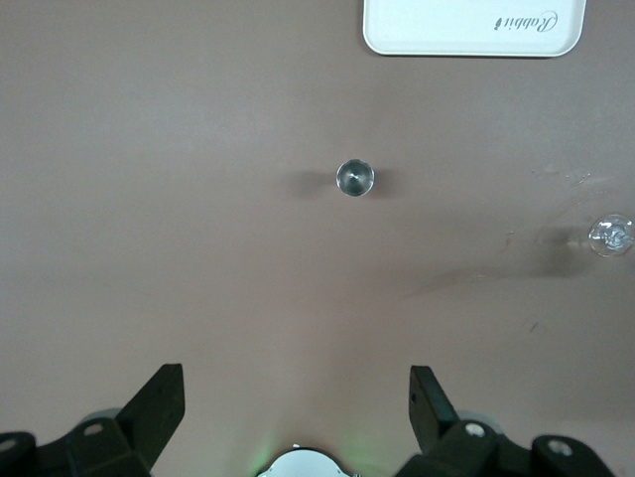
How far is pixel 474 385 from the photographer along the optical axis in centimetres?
66.8

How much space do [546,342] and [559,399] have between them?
11.4 cm

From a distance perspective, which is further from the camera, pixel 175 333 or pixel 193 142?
pixel 175 333

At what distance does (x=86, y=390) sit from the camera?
27.65 inches

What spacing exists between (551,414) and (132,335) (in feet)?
2.47

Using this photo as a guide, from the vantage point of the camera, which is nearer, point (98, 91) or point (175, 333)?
point (98, 91)

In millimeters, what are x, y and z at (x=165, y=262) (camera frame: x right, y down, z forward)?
(-261, 34, 646)

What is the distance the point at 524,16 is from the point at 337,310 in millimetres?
521

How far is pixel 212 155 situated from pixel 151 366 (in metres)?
0.39

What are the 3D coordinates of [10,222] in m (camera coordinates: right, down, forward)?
(-0.522, -0.035, 0.642)

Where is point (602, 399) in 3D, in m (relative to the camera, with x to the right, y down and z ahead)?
(0.491, 0.274, 0.664)

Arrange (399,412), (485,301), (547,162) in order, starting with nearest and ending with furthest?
1. (547,162)
2. (485,301)
3. (399,412)

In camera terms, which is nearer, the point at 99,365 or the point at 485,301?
the point at 485,301

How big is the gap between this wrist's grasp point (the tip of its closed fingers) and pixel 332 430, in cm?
60.4

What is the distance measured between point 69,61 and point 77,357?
0.50 meters

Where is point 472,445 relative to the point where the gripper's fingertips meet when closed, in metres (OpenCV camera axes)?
(0.050, -0.010, -0.066)

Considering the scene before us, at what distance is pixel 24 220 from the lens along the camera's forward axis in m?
0.64

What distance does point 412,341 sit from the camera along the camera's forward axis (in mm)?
656

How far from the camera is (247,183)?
61.3cm

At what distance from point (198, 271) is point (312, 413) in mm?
325

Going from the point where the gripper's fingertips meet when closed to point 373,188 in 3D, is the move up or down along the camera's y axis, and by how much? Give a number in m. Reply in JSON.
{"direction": "up", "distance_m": 0.148}

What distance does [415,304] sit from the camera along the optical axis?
0.64m

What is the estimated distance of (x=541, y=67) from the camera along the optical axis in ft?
1.84

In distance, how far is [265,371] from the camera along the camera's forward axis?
67.9 centimetres

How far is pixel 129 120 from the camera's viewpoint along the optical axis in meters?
0.60

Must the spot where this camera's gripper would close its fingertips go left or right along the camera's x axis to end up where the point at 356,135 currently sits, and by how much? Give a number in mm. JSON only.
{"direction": "right", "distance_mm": 66}

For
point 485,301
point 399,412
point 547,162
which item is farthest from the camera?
point 399,412
